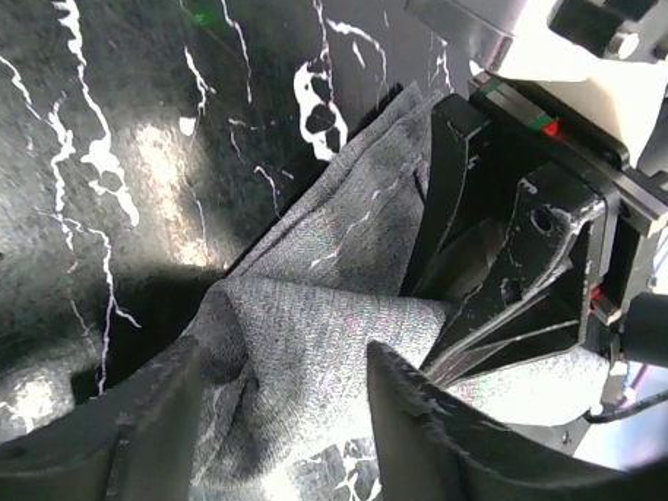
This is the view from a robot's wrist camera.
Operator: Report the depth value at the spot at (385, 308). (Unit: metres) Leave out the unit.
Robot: 0.207
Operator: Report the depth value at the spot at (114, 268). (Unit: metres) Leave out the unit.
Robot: 0.165
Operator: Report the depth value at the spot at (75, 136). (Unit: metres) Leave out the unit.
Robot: 0.153
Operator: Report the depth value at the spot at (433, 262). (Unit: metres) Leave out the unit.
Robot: 0.228
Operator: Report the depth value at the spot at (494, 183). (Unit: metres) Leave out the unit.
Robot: 0.213
